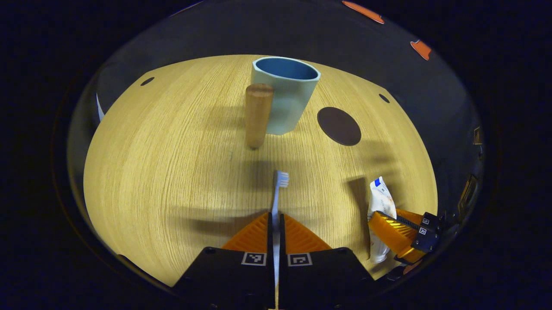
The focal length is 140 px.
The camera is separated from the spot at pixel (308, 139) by 8.2 inches.
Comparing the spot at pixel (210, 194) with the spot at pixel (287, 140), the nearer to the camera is the spot at pixel (210, 194).
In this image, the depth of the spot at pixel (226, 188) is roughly 6.4 inches.
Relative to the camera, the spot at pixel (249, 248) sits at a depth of 2.6 inches.
